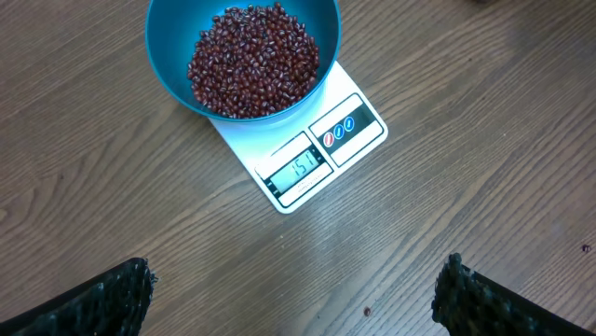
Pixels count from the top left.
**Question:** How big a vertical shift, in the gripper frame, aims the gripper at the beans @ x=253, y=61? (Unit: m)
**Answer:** 0.035 meters up

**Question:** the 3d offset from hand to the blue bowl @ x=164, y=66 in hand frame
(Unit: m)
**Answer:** 0.120 meters left, 0.036 meters up, 0.209 meters forward

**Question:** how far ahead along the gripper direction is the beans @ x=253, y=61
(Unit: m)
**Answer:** 0.255 meters

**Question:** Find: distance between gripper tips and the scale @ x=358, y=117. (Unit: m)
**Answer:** 0.267 meters

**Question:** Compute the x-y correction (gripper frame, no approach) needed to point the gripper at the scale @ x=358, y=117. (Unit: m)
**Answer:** 0.066 meters right, 0.025 meters down

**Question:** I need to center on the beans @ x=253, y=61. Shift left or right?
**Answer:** left

